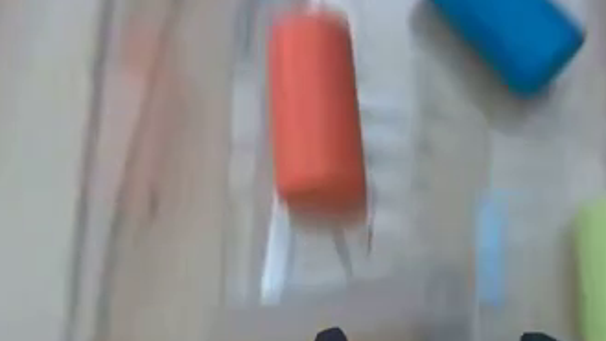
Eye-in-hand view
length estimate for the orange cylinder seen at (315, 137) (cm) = 6.8
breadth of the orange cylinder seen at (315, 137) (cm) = 2.8
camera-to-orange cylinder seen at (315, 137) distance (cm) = 18.6
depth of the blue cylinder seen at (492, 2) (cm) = 19.6
